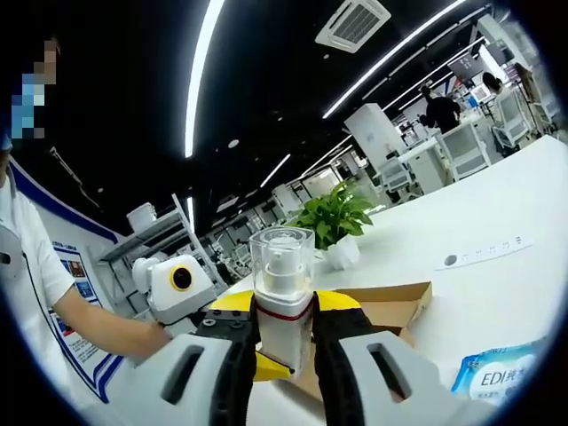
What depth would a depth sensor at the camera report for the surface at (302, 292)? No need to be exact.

9cm.

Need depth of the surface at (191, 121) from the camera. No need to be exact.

179cm.

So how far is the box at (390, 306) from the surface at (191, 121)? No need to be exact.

233cm.

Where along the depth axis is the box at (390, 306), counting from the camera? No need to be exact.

33cm.

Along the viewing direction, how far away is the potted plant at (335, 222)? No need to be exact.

68cm.

